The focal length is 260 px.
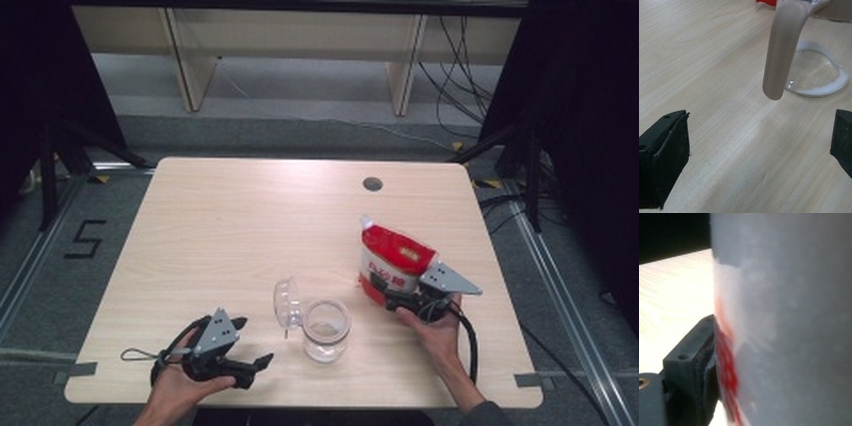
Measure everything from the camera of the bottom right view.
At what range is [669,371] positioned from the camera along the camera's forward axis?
76mm

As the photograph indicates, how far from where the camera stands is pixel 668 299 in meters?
0.387

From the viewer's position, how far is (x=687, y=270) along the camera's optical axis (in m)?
0.505

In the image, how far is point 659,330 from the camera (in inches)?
12.11

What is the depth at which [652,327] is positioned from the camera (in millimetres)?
314

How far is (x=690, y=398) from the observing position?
76 millimetres

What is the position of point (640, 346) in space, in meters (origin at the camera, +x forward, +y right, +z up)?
(0.281, -0.102, -0.027)

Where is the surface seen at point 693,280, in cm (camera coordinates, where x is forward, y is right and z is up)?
(44.9, -8.4, 6.6)

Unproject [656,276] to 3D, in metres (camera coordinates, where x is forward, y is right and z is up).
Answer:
(0.490, -0.154, 0.077)

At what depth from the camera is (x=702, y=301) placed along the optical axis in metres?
0.362

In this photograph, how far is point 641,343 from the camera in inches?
11.29

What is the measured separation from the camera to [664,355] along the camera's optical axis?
26.0cm
